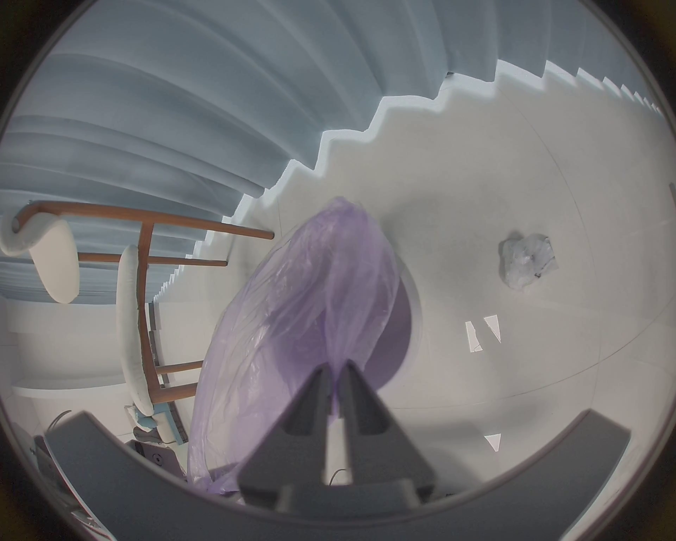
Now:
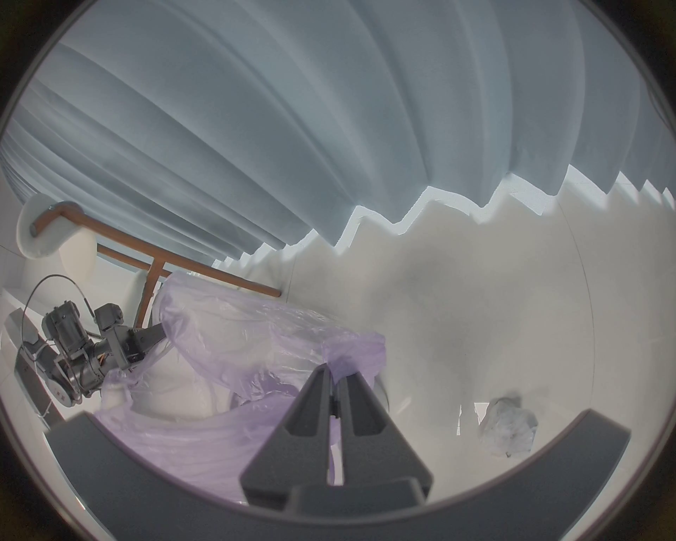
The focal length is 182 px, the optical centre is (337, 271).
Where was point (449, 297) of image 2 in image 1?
[429, 173]
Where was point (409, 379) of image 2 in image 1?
[420, 250]
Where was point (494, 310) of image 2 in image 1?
[470, 173]
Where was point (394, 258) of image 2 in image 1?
[371, 160]
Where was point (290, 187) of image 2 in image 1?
[263, 116]
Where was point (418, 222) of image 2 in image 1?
[383, 127]
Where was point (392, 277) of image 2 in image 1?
[374, 175]
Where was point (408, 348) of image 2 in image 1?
[409, 225]
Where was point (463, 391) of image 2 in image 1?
[470, 244]
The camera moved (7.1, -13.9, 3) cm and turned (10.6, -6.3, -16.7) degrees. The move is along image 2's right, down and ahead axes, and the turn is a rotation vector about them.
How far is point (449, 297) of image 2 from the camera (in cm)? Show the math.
In image 1: (429, 173)
Lens distortion: too large to triangulate
Estimated depth ≈ 34.3 cm
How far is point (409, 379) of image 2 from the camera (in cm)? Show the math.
In image 1: (420, 250)
Lens distortion: too large to triangulate
Estimated depth ≈ 32.6 cm
